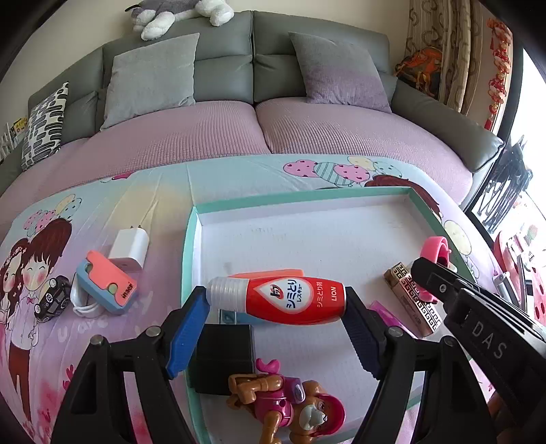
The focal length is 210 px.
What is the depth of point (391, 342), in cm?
6.6
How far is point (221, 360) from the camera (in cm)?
11.6
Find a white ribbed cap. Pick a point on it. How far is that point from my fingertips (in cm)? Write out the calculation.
Where the fingertips would meet: pixel (271, 290), depth ≈ 13.1 cm
White ribbed cap: pixel (226, 293), depth ≈ 10.4 cm
Forward = object depth − fingertip depth = 10.4 − 13.1 = -2.7 cm
Right of the fingertips ≈ -2.3 cm
Down from the fingertips ≈ -0.5 cm
Distance = √(forward² + right² + down²) = √((-2.7)² + (-2.3)² + (-0.5)²) = 3.6 cm
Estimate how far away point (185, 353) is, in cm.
7.5
